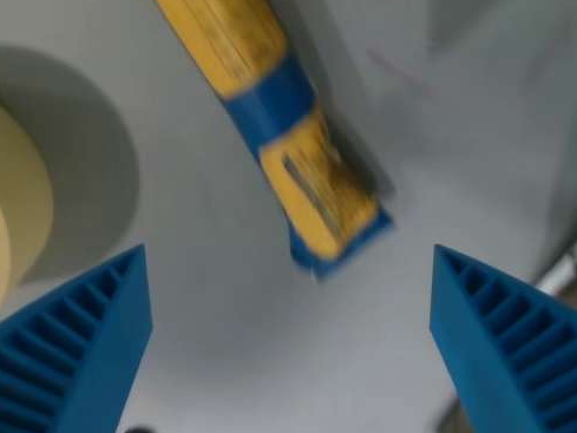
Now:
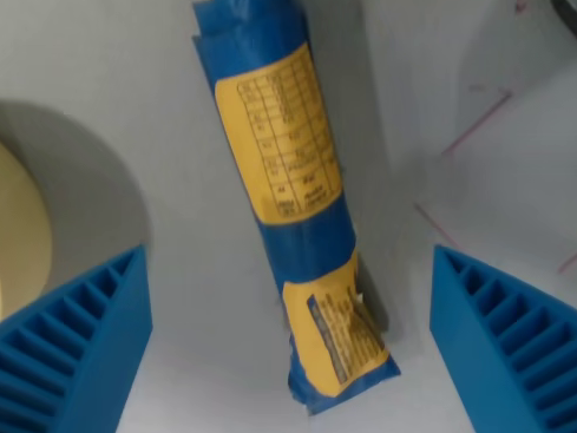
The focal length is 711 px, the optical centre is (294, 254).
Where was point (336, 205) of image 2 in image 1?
[288, 63]
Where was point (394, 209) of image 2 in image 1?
[351, 64]
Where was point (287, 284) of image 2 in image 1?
[260, 149]
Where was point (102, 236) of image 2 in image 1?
[91, 159]
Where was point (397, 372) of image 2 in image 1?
[391, 219]
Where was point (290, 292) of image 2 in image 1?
[266, 156]
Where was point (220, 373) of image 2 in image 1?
[232, 268]
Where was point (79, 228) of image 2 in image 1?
[69, 155]
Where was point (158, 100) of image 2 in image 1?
[106, 13]
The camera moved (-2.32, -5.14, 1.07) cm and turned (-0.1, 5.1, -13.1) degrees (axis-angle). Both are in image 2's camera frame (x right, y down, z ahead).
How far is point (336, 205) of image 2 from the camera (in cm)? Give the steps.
In image 1: (288, 63)
Lens distortion: small
Corrected for the turn = (288, 63) rotated by (0.1, -5.1, 13.1) degrees = (269, 58)
Parallax in y = 58 - 205 = -147 px
Pixels from centre = 58 - 254 = -196 px
Depth = (focal length × move down - pixels from centre × move ahead) / parallax = (711 × (-5.14) - (-196) × 1.07) / (-147) = (-3654.54 - (-209.72)) / (-147) = -3444.82 / (-147) = 23.4 cm
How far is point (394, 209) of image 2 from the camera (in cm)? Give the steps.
In image 1: (351, 64)
Lens distortion: small
Corrected for the turn = (351, 64) rotated by (0.1, -5.1, 13.1) degrees = (330, 74)
Parallax in y = 74 - 209 = -135 px
Pixels from centre = 74 - 254 = -180 px
Depth = (focal length × move down - pixels from centre × move ahead) / parallax = (711 × (-5.14) - (-180) × 1.07) / (-135) = (-3654.54 - (-192.6)) / (-135) = -3461.94 / (-135) = 25.6 cm
